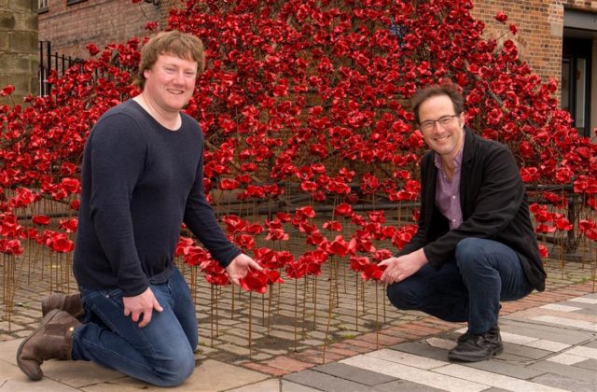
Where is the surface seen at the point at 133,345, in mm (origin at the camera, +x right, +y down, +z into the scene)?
(-742, 675, 4023)

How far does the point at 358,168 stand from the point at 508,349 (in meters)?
7.30

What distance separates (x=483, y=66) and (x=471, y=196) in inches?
216

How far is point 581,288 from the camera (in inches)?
271

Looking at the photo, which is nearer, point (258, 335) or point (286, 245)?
point (258, 335)

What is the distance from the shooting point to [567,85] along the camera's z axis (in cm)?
1894

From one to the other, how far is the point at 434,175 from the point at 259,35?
5.13 meters

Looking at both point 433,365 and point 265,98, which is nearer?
point 433,365

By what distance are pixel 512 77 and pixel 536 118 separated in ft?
3.19

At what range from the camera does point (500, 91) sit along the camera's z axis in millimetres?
9180

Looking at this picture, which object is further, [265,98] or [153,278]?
[265,98]

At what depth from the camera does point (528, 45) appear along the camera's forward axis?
14.5 m

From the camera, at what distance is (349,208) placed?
19.3 ft

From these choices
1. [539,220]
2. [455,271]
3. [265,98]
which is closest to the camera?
[455,271]

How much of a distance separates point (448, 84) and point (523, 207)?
755mm

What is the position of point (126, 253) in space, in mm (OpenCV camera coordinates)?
(-729, 243, 3779)

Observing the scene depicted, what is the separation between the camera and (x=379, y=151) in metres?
7.25

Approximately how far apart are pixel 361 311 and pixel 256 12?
5.98 metres

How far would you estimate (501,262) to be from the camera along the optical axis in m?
4.43

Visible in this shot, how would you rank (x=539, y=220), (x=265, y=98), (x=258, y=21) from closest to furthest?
1. (x=539, y=220)
2. (x=265, y=98)
3. (x=258, y=21)

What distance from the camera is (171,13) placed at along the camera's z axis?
1077 cm

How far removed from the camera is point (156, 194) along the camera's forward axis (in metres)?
4.03

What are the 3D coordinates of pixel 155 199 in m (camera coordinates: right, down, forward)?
(-0.65, 0.01, 4.03)
